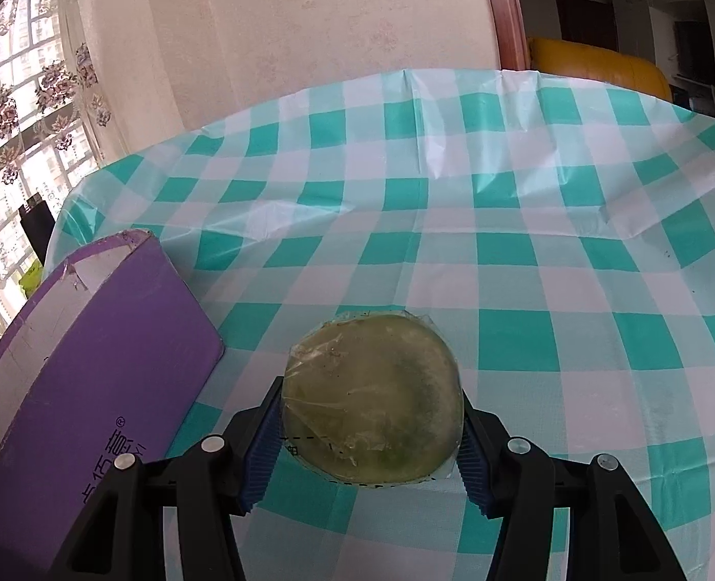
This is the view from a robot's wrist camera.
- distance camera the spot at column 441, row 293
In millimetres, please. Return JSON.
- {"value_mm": 248}
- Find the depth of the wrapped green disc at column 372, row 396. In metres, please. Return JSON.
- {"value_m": 0.09}
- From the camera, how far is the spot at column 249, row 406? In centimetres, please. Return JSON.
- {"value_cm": 20}
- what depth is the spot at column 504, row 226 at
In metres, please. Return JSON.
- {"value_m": 0.30}
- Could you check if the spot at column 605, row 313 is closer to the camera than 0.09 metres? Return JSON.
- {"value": false}
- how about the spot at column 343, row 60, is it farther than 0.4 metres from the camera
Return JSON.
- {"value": true}
